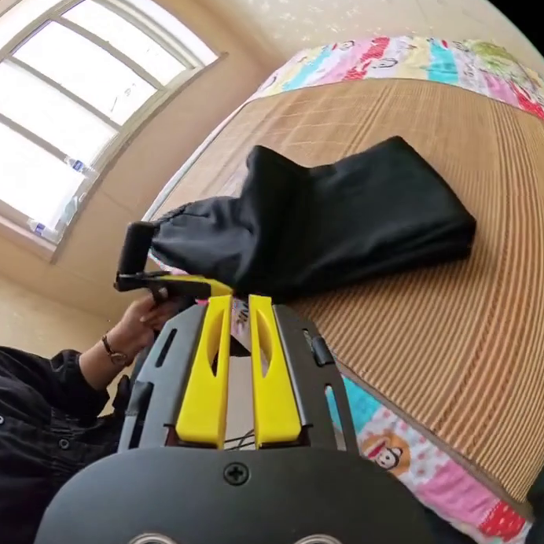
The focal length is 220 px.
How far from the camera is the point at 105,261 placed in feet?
3.819

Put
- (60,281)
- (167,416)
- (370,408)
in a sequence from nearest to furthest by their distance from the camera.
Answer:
(167,416), (370,408), (60,281)

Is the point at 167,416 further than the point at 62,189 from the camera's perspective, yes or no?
No

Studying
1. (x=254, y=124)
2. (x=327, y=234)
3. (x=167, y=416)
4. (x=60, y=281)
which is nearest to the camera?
(x=167, y=416)

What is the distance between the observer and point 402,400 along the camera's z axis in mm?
177

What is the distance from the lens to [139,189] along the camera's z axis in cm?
115.3

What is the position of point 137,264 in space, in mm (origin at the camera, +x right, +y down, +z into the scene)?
(-204, -17, 295)

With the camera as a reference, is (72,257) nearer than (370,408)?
No

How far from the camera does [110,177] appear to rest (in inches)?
40.17

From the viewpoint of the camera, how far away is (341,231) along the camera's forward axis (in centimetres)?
27.1

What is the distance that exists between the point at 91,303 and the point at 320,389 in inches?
67.25

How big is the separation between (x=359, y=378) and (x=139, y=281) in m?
0.317

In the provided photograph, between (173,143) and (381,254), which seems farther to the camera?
(173,143)

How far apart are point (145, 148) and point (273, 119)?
912 millimetres

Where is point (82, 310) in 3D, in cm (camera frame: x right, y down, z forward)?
(-132.8, 22.7, 115.4)

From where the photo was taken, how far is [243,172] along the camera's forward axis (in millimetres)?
567

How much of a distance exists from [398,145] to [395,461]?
15.49 inches

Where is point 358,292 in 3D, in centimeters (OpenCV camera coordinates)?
(10.6, 2.2, 25.9)

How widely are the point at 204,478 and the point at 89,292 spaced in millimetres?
1659

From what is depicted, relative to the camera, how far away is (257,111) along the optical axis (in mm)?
775

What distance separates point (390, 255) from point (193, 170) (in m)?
0.793

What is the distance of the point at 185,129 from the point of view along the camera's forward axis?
3.919ft

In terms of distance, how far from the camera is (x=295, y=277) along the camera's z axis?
0.278m
